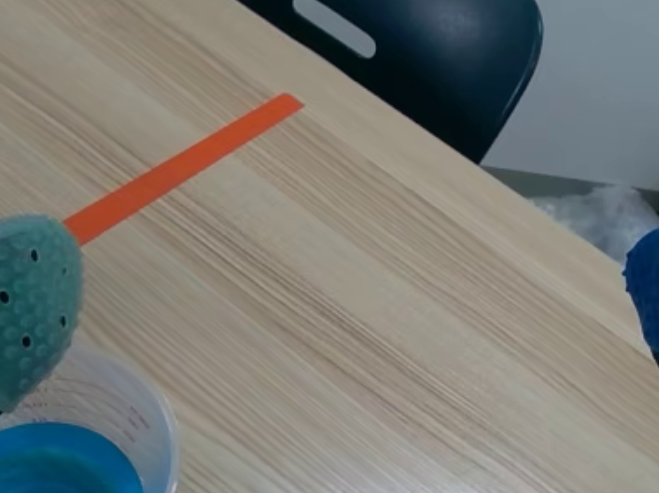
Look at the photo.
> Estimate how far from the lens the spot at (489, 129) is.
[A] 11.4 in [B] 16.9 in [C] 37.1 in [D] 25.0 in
D
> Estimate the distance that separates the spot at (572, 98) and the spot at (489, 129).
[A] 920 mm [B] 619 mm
A
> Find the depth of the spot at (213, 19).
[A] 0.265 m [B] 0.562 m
B
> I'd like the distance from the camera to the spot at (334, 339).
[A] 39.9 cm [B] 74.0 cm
A
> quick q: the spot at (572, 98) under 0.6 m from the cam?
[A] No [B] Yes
A
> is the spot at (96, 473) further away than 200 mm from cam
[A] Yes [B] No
A
